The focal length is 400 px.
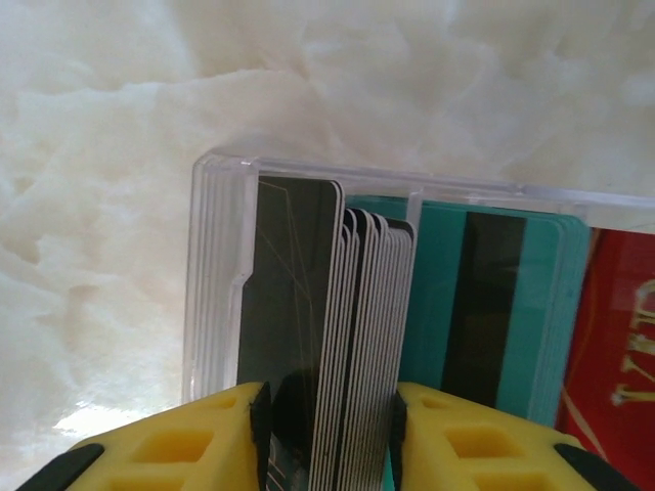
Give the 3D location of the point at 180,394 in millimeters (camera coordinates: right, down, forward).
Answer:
(-48, 48, 132)

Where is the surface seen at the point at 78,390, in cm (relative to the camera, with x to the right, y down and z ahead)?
(-7.9, 4.5, 12.6)

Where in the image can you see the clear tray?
(220, 266)

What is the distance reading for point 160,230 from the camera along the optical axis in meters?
0.123

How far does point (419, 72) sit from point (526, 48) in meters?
0.038

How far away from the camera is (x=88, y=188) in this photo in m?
0.118

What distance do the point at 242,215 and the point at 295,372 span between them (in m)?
0.058

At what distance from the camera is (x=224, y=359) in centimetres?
13.2

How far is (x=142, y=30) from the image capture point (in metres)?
0.113

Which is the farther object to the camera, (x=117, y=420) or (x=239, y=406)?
(x=117, y=420)

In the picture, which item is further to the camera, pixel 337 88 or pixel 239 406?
pixel 337 88

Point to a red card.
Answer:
(614, 349)

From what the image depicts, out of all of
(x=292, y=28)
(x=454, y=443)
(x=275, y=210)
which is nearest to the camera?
(x=454, y=443)

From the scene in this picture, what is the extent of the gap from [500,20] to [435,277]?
94 mm

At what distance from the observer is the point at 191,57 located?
0.116 m

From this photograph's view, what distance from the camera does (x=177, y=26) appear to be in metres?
0.115

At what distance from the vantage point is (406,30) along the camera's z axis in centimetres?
12.4

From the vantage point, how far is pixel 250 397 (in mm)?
80

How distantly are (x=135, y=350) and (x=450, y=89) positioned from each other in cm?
13.1
